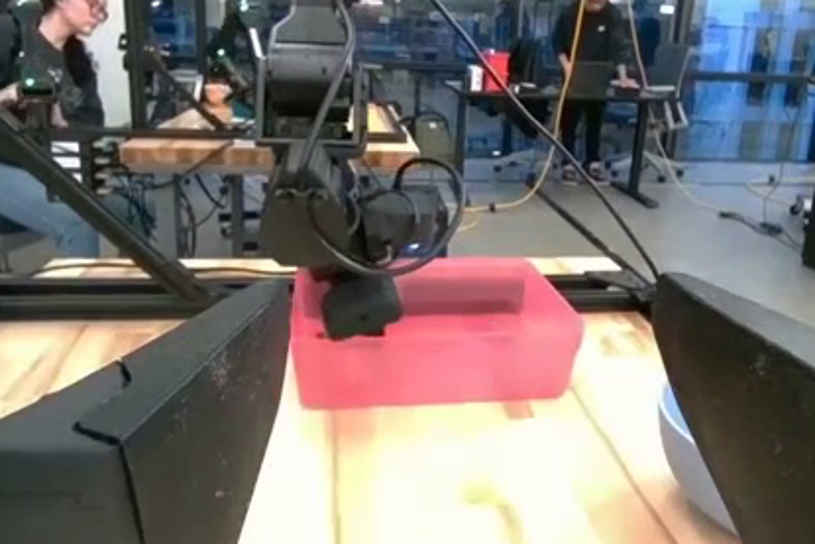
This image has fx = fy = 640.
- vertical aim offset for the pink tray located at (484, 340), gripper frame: down 23.8 centimetres
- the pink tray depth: 52.8 centimetres
